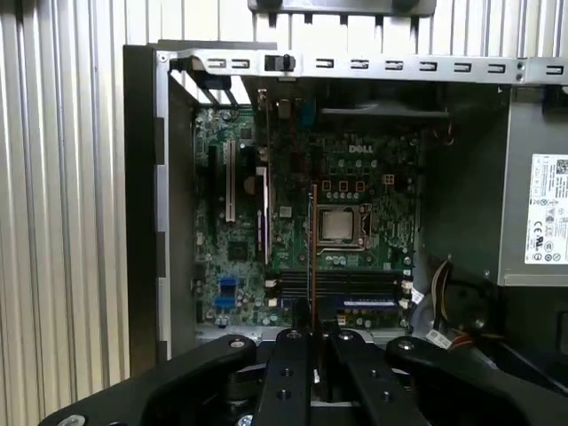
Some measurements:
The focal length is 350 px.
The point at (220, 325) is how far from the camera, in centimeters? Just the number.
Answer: 40.2
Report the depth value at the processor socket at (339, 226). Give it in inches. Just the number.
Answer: 15.3
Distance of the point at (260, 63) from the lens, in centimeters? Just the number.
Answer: 22.4
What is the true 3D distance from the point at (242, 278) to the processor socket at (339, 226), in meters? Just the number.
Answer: 0.123
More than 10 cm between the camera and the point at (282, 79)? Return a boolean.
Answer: true
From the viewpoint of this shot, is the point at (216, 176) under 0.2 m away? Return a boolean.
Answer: false
